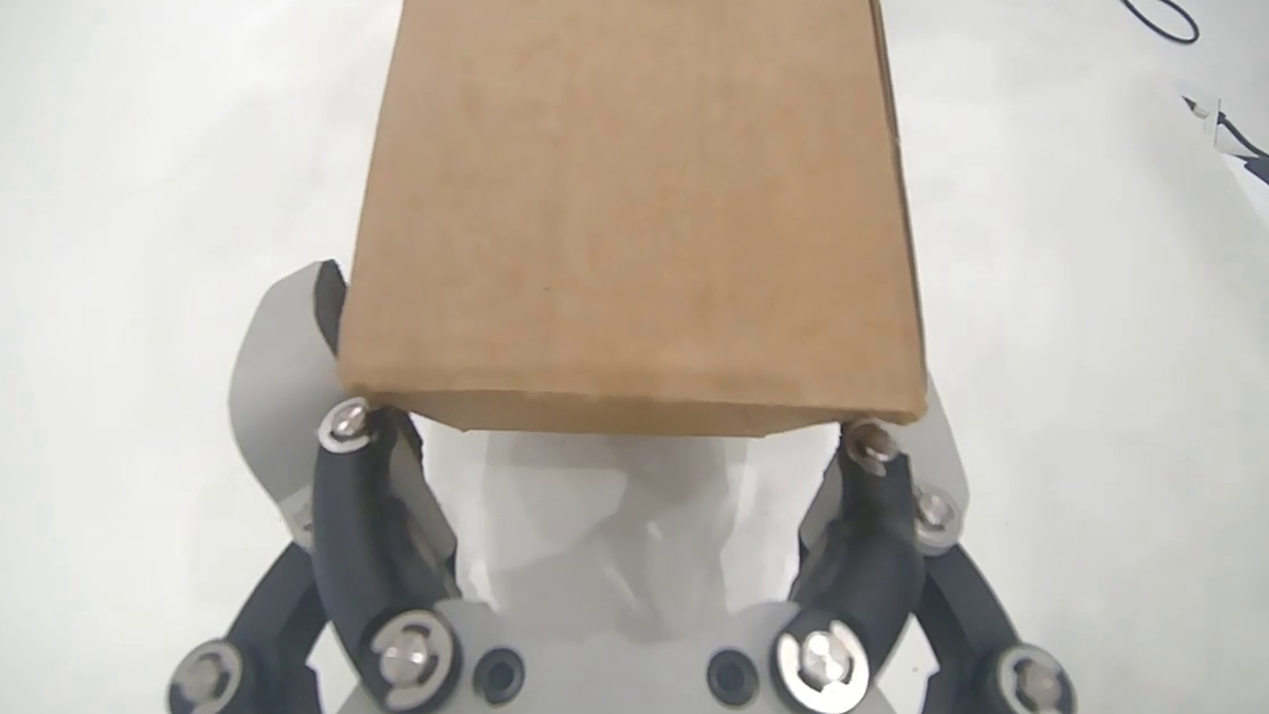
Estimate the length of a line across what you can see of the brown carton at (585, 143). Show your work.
Real size ≈ 8.9 cm
Endpoints: (376, 136), (897, 154)
Size in the image = √((897 - 376)² + (154 - 136)²) = 521 px
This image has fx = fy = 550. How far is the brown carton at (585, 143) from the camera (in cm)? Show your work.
Distance = focal length × real size / size in the image = 550 × 8.9 / 521 = 9.4 cm
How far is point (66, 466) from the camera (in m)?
0.15
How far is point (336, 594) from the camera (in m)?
0.07
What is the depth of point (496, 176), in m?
0.09
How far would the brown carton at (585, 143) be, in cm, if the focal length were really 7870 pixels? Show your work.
Distance = focal length × real size / size in the image = 7870 × 8.9 / 521 = 134.4 cm
